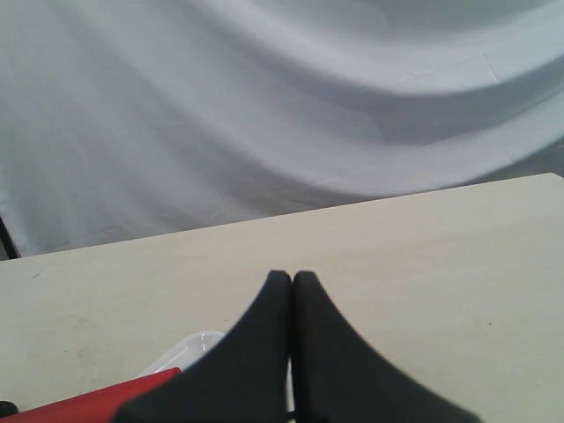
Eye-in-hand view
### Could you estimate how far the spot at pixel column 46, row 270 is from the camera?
Around 66.4 cm.

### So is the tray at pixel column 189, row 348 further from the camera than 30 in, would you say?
no

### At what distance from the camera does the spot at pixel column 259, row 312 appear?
The spot at pixel column 259, row 312 sits about 9.5 cm away.

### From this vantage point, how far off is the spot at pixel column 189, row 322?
48.5 cm.

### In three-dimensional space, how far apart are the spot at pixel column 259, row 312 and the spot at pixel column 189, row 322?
Roughly 41.9 cm.

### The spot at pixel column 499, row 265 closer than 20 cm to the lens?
no

